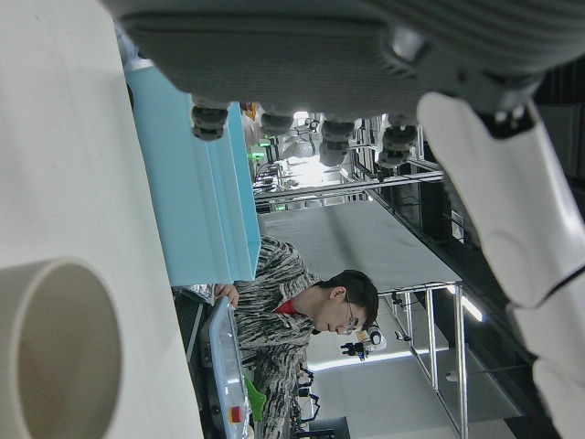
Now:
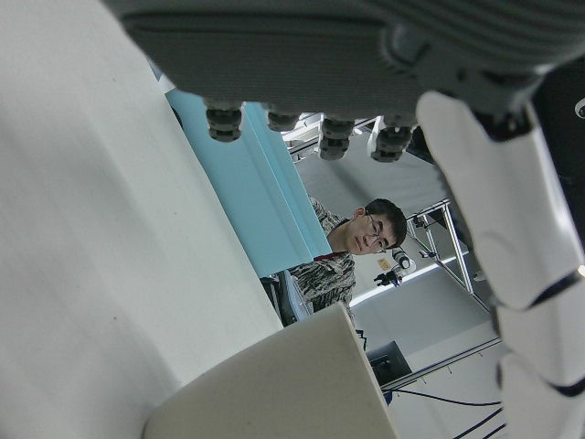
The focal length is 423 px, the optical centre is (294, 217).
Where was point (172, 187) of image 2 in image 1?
[70, 143]
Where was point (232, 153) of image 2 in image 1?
[177, 147]
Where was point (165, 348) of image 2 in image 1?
out of view
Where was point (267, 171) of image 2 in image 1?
[207, 175]
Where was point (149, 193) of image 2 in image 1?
[19, 130]
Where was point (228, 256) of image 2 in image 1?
[128, 243]
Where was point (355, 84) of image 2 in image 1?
on the gripper
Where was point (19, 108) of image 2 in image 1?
out of view
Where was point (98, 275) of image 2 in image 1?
out of view
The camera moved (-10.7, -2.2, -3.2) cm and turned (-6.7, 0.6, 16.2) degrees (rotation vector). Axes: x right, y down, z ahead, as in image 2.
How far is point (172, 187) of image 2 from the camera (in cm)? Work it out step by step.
Match in image 1: (70, 143)
Lens distortion: small
Corrected for the turn = (70, 143) rotated by (6.7, -0.6, -16.2) degrees = (41, 159)
Disparity in x = 41 - 172 = -131 px
Pixels from centre = 41 - 294 = -253 px
Depth = (focal length * move right - pixels from centre * move ahead) / disparity = (423 * (-10.7) - (-253) * (-3.2)) / (-131) = (-4526.1 - 809.6) / (-131) = -5335.7 / (-131) = 40.7 cm
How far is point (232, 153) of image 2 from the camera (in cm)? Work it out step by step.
Match in image 1: (177, 147)
Lens distortion: small
Corrected for the turn = (177, 147) rotated by (6.7, -0.6, -16.2) degrees = (147, 133)
Disparity in x = 147 - 232 = -85 px
Pixels from centre = 147 - 294 = -147 px
Depth = (focal length * move right - pixels from centre * move ahead) / disparity = (423 * (-10.7) - (-147) * (-3.2)) / (-85) = (-4526.1 - 470.4) / (-85) = -4996.5 / (-85) = 58.8 cm
